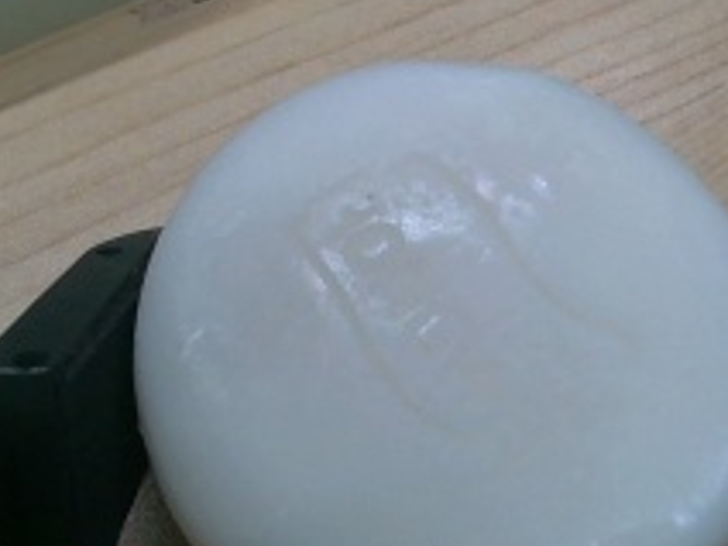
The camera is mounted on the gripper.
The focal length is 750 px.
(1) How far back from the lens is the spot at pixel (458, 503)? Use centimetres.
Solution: 6.3 cm
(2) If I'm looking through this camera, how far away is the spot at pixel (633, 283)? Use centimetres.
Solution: 6.9 cm
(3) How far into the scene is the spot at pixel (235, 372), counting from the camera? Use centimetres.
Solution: 6.8 cm
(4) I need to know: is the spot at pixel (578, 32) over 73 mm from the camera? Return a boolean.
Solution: true
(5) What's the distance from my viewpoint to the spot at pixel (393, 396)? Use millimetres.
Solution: 66 mm
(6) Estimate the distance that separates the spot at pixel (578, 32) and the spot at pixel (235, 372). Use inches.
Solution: 3.7 in
